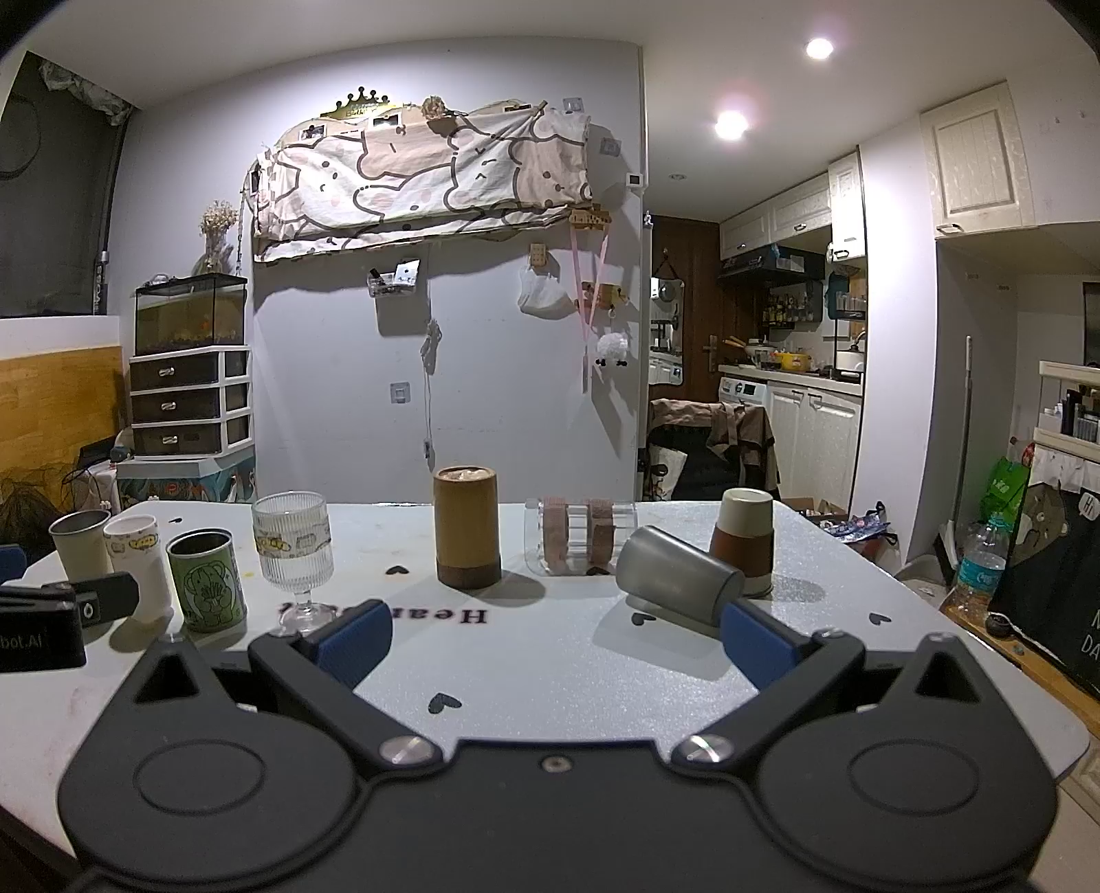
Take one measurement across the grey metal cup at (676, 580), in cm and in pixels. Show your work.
Physical size ~ 6.7 cm
Endpoints: (663, 608), (694, 546)
Size in the image = sqrt((694 - 663)**2 + (608 - 546)**2) = 69 px
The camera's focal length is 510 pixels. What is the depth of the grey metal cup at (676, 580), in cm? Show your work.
Depth = focal length * physical size / size in the image = 510 * 6.7 / 69 = 49.5 cm
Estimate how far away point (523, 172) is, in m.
1.163
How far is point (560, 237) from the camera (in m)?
1.236
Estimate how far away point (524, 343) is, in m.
1.310
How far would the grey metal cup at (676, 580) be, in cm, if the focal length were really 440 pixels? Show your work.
Depth = focal length * physical size / size in the image = 440 * 6.7 / 69 = 42.7 cm
